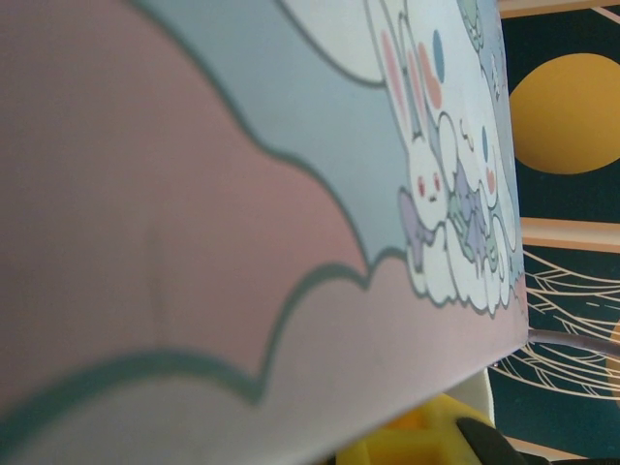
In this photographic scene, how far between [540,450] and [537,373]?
0.388 feet

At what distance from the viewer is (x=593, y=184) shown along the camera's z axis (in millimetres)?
554

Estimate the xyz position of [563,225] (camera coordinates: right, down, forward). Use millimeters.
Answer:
(383, -14, 569)

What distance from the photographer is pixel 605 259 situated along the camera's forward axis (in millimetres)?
550

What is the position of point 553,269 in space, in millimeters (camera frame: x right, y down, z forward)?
(372, 53, 575)

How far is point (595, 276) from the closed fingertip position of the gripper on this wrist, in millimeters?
624

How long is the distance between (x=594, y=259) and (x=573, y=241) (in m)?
0.037

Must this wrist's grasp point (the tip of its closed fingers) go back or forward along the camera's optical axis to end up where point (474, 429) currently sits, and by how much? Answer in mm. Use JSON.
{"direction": "back", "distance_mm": 34}

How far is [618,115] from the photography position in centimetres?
54.1

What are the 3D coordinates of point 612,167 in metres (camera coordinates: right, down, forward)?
(0.438, -0.097, 0.545)

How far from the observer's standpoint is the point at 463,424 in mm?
61

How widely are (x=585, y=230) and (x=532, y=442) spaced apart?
1.107 ft

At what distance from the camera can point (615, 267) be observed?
0.546 metres

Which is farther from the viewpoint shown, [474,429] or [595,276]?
[595,276]

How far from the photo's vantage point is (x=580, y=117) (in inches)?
21.97

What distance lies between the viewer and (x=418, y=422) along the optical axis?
0.062 m

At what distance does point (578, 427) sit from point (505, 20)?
0.631m

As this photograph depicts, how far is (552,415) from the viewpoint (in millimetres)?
580

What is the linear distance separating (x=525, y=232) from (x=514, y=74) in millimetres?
248

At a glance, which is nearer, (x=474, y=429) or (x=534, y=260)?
(x=474, y=429)

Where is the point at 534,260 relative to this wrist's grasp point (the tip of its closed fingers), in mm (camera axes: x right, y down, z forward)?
(347, 5, 492)

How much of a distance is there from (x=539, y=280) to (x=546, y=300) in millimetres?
32

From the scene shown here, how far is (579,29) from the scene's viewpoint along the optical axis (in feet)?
1.826
